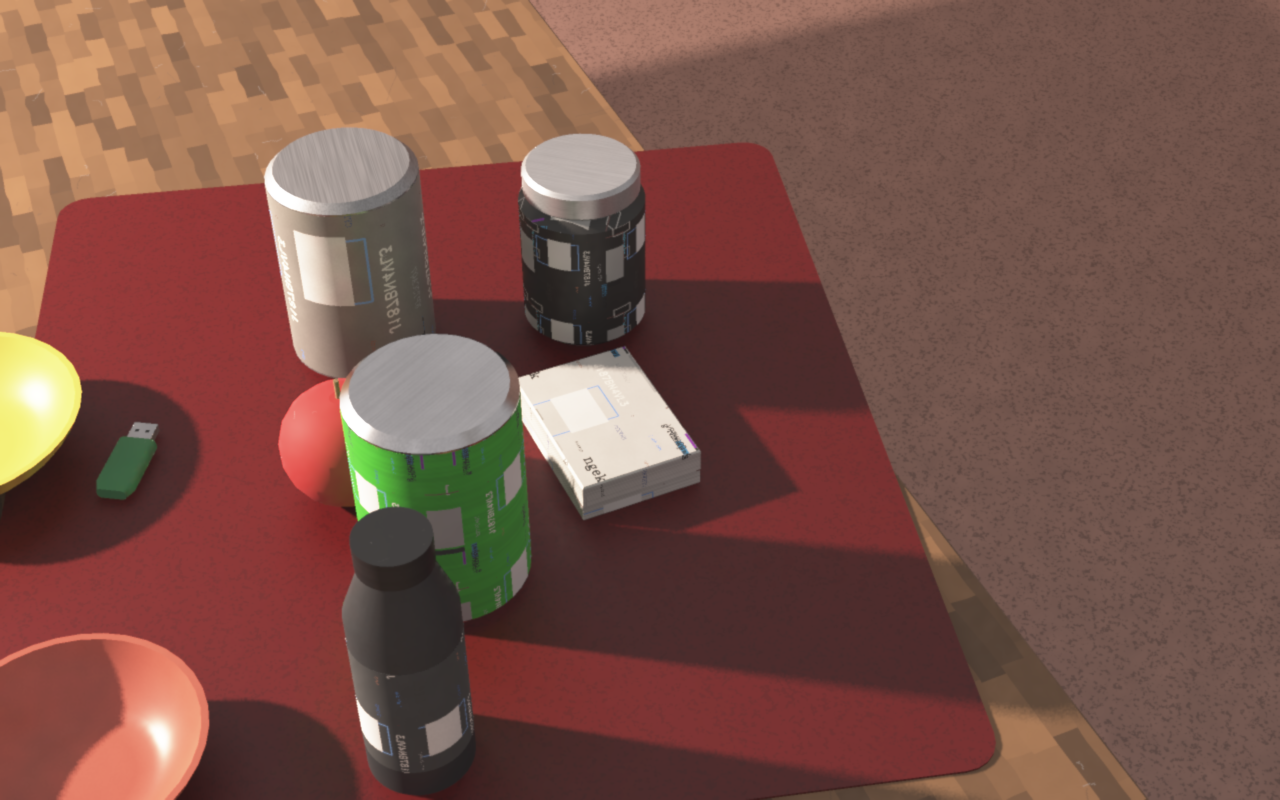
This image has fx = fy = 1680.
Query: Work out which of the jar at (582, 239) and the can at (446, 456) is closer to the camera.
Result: the can
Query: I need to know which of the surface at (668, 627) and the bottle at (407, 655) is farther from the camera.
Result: the surface at (668, 627)
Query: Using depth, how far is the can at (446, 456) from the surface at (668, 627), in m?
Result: about 0.136 m
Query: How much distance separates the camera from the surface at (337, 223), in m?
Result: about 0.788 m
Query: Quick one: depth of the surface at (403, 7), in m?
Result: about 1.157 m
